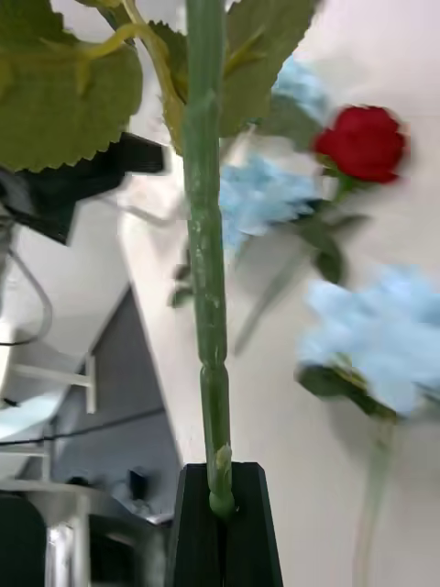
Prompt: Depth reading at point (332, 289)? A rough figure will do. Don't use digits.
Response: Twenty-five centimetres

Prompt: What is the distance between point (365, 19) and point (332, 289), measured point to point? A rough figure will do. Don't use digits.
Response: Forty-two centimetres

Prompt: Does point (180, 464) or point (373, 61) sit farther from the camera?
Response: Point (180, 464)

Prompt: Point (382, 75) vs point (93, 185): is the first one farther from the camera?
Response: Yes

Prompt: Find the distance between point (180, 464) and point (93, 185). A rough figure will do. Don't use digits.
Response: One hundred sixty-seven centimetres

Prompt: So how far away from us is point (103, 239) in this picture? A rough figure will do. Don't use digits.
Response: Two hundred fifty-six centimetres

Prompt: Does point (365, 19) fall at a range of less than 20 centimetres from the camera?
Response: No

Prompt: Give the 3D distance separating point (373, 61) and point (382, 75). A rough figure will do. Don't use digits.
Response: Three centimetres

